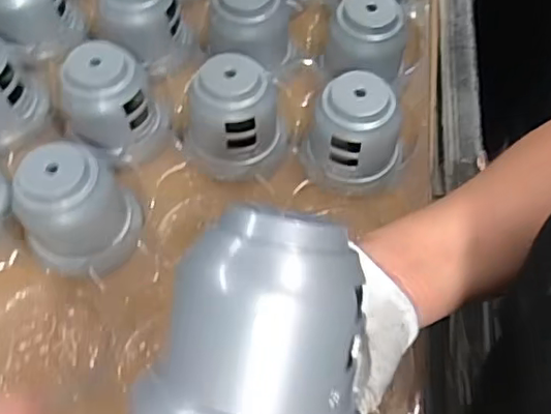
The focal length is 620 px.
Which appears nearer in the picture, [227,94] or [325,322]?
[325,322]

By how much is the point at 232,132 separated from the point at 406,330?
0.267 meters

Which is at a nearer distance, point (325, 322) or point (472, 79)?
point (325, 322)

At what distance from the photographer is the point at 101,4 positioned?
0.581m

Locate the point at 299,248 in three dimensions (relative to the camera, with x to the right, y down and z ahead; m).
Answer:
(0.008, 0.014, 0.213)

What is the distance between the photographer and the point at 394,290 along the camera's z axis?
1.008 ft

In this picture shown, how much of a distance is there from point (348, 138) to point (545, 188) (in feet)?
0.642

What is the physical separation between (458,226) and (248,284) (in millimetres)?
162

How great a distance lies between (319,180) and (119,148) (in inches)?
7.00

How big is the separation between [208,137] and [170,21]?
4.59 inches

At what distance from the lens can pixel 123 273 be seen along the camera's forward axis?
49.8cm

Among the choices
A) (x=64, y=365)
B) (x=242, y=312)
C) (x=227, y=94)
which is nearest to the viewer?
(x=242, y=312)

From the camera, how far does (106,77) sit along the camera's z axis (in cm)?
51.4

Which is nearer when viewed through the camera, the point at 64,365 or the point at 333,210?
the point at 64,365

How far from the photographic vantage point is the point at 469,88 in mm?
633

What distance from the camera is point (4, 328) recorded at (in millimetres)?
473

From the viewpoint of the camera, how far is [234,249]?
8.38 inches

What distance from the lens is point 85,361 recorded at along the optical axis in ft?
1.502

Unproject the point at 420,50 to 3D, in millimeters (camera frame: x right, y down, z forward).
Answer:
(137, -147, 588)

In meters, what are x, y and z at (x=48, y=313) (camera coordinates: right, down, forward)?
(-0.171, 0.080, 0.478)

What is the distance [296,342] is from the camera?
0.212 meters

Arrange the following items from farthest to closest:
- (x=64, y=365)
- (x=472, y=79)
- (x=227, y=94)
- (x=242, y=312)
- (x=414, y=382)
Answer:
1. (x=472, y=79)
2. (x=227, y=94)
3. (x=64, y=365)
4. (x=414, y=382)
5. (x=242, y=312)

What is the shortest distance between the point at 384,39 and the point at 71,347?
364 mm
